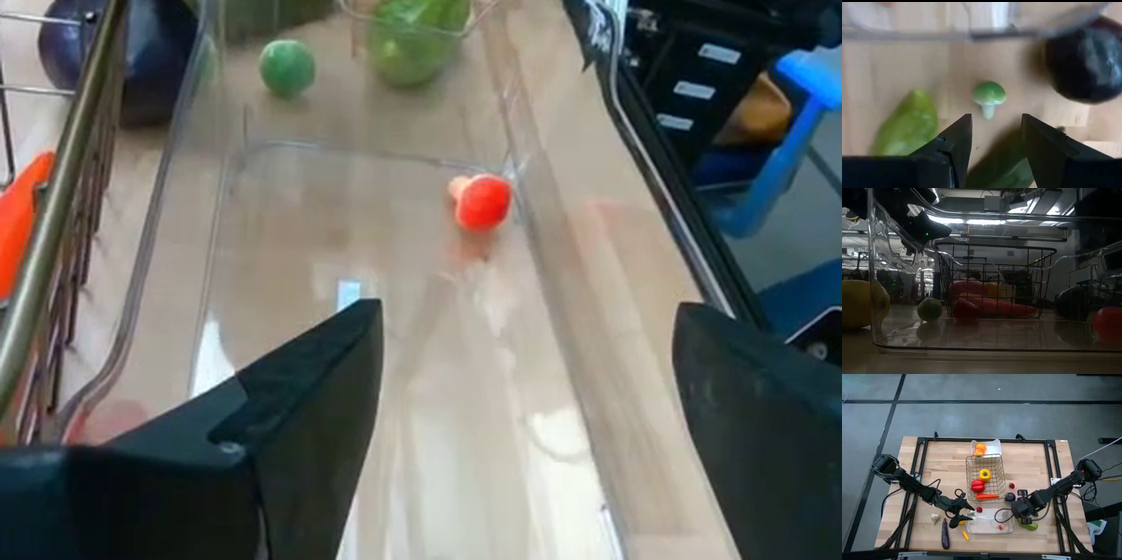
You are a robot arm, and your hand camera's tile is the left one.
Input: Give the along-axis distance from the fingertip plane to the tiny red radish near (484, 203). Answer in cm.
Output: about 18.9 centimeters
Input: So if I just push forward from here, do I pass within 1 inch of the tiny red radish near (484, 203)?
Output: no
